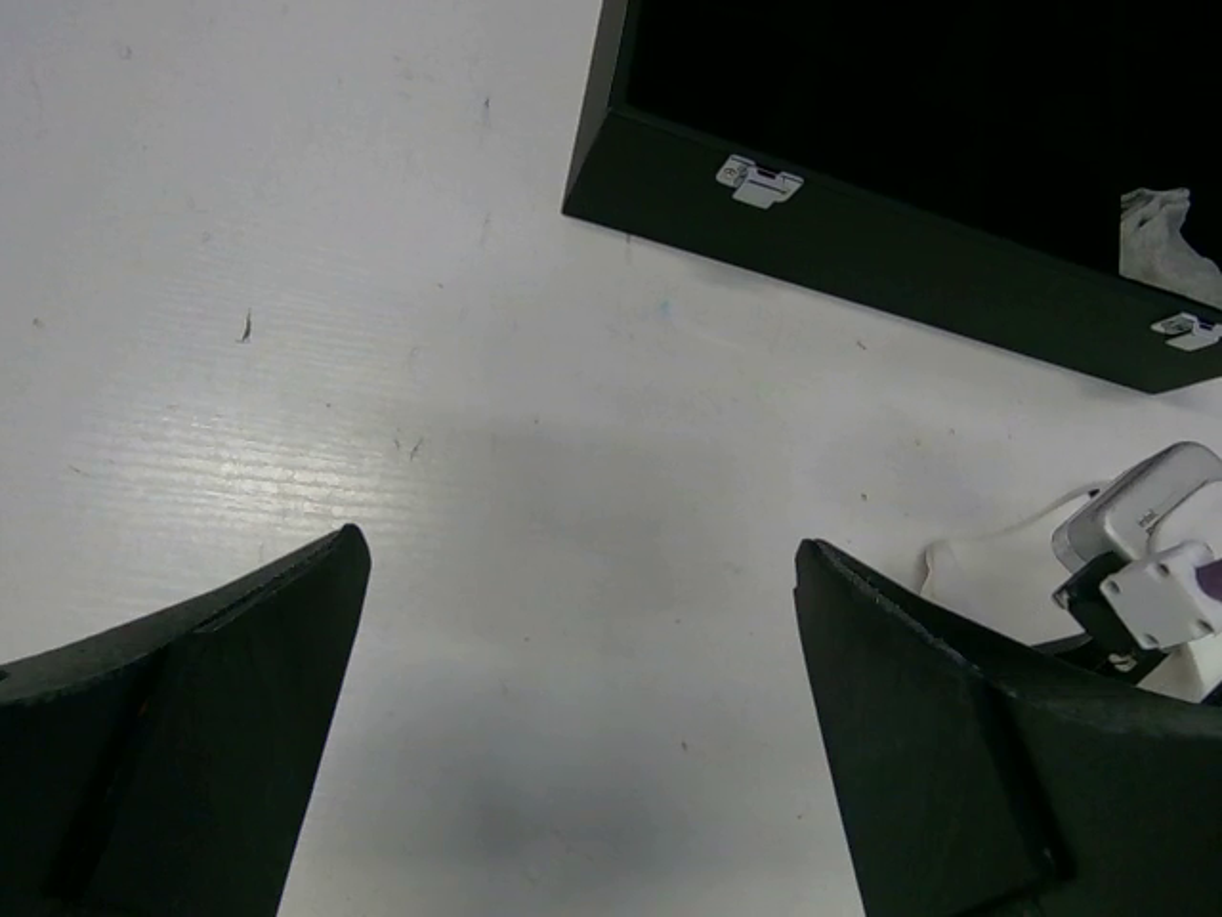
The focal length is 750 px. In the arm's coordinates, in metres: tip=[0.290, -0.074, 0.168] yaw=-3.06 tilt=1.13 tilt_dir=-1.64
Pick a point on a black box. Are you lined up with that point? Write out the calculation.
Black box: pixel (957, 157)
Where the gripper would land, going straight down: (473, 591)
Offset right in the picture ≈ 0.210 m
Offset up in the picture ≈ 0.205 m
Picture right, in the arm's axes = (cos(yaw), sin(yaw)) = (cos(-3.06), sin(-3.06)) = (-0.997, -0.082)
Picture up, in the arm's axes = (-sin(yaw), cos(yaw)) = (0.082, -0.997)
Move = offset right × picture right + offset up × picture up = 0.210 × (-0.997, -0.082) + 0.205 × (0.082, -0.997) = (-0.193, -0.222) m
New position = tip + move = (0.290, -0.074) + (-0.193, -0.222) = (0.097, -0.296) m
Distance to move = √((-0.193)² + (-0.222)²) = 0.294 m
Lined up (within 0.02 m)? 0.294 ≥ 0.02, so no
